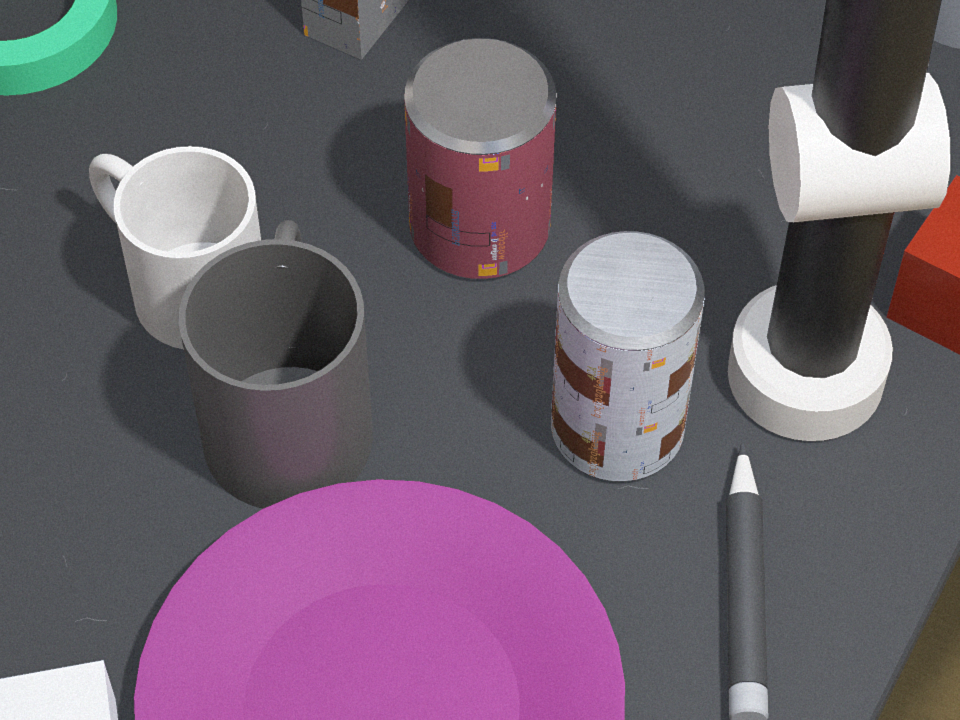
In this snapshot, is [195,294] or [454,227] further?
[454,227]

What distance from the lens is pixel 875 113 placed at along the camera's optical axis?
0.907 meters

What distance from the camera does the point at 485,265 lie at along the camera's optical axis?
44.28 inches

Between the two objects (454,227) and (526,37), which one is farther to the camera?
(526,37)

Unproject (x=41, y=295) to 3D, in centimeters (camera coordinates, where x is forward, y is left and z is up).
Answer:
(113.4, 22.6, 3.3)

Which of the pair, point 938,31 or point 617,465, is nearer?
point 617,465

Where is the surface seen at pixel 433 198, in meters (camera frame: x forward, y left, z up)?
(1.092, 0.023, 0.080)

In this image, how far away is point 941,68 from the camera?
4.009 feet

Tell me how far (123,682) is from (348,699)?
0.343ft

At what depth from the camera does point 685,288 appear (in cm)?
98.6

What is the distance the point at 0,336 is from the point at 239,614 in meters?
0.211

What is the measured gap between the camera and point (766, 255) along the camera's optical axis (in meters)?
1.149

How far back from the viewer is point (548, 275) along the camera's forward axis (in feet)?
3.745

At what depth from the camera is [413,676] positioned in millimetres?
1009

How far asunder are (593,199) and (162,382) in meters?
0.249

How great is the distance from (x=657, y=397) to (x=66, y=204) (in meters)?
0.354

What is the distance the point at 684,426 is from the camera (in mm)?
1067
